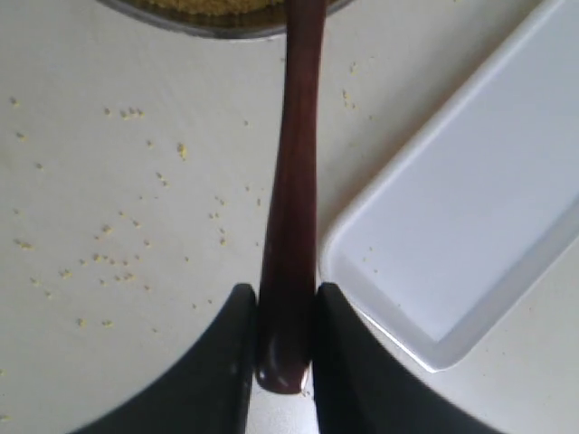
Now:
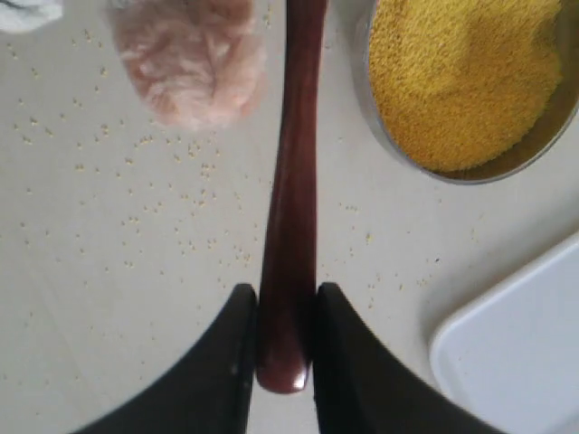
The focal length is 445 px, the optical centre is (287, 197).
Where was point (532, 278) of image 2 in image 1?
[438, 135]
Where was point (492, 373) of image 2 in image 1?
[406, 261]
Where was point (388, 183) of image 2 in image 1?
[182, 51]
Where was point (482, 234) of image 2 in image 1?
[360, 94]
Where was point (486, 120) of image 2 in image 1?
out of view
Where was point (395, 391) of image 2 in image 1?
on the gripper
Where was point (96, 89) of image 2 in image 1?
out of view
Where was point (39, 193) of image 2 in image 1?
out of view
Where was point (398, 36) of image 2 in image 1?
out of view
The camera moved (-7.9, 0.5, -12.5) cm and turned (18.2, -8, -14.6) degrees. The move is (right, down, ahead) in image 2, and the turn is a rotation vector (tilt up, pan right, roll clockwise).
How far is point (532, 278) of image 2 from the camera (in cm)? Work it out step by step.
In image 1: (438, 135)
Lens distortion: small
Corrected for the turn = (438, 135) rotated by (-18.2, 8, 14.6) degrees = (508, 329)
Shift in y = 329 - 278 = 51 px
Pixels from centre = 329 - 197 = 132 px
Depth = (focal length × move down - pixels from centre × move ahead) / shift = (445 × 0.5 - 132 × (-12.5)) / 51 = (222.5 - (-1650)) / 51 = 1872.5 / 51 = 36.7 cm
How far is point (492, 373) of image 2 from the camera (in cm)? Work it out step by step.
In image 1: (406, 261)
Lens distortion: small
Corrected for the turn = (406, 261) rotated by (-18.2, 8, 14.6) degrees = (451, 467)
Shift in y = 467 - 373 = 94 px
Pixels from centre = 467 - 197 = 270 px
Depth = (focal length × move down - pixels from centre × move ahead) / shift = (445 × 0.5 - 270 × (-12.5)) / 94 = (222.5 - (-3375)) / 94 = 3597.5 / 94 = 38.3 cm
